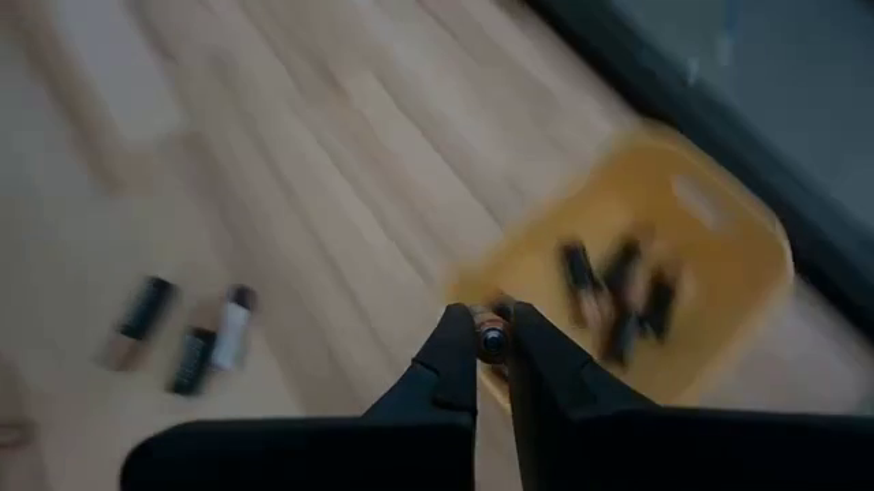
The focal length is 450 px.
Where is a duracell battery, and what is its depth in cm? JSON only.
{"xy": [126, 343], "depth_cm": 21.9}
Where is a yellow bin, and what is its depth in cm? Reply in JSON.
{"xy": [657, 184], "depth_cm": 24.0}
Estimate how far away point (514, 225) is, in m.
0.266
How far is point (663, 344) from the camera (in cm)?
23.1
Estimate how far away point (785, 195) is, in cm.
26.2
